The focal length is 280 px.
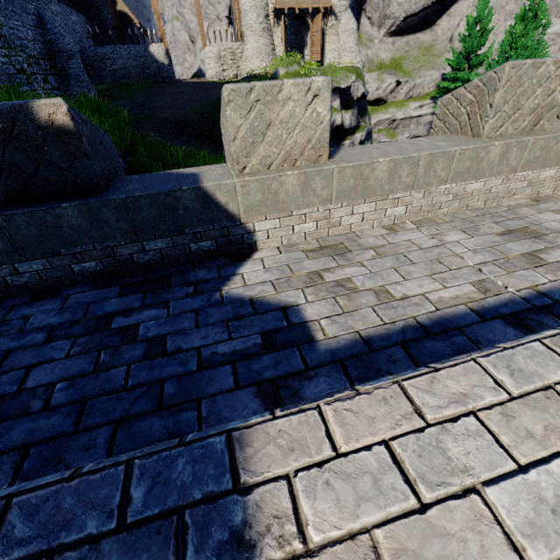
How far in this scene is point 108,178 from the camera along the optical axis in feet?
12.1

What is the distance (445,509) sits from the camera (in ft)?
2.85

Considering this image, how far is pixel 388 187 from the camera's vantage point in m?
4.18

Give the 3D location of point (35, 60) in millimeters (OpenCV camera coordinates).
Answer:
(-15435, -13834, 17672)

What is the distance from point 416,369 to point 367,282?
219 cm

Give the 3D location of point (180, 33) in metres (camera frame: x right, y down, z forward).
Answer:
(-22.25, -55.17, 62.72)

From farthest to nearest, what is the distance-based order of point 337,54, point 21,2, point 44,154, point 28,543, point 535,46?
point 337,54, point 21,2, point 535,46, point 44,154, point 28,543

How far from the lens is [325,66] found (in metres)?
22.2

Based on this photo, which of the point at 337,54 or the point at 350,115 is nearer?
the point at 350,115

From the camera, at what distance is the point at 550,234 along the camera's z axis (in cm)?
405

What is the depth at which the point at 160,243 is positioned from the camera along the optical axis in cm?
376

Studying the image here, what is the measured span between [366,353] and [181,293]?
226cm

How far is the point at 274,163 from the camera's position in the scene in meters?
3.81

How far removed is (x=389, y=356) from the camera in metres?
2.55

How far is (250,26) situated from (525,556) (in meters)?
35.7

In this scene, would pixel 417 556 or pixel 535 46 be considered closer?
pixel 417 556

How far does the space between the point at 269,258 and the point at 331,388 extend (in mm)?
2131

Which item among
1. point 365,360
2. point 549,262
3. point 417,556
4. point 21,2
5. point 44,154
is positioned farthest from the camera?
point 21,2

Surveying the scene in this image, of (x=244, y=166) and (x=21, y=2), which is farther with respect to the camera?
(x=21, y=2)

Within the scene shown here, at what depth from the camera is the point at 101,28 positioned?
3166 centimetres

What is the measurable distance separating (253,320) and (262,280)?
73 cm

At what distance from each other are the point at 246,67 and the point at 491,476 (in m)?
35.4

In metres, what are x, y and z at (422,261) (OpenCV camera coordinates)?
(1.88, -0.25, 3.70)
